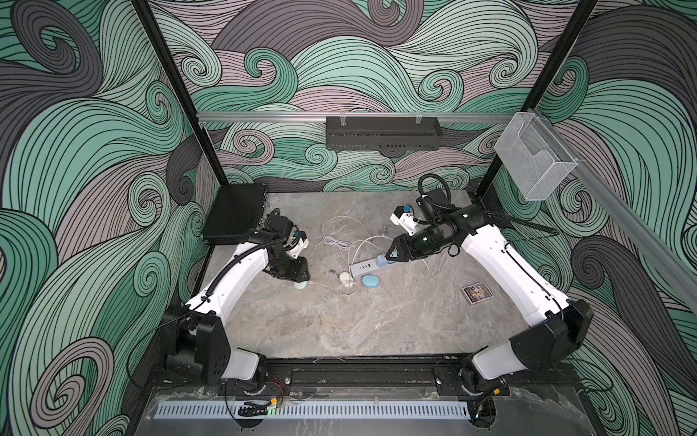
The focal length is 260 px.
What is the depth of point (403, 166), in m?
1.17
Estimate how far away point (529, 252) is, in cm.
96.1
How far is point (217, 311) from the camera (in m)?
0.43
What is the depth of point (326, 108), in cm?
97.6
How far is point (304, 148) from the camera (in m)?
1.10
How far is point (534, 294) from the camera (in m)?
0.43
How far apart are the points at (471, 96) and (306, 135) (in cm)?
61.9
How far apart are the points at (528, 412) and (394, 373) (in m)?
0.36
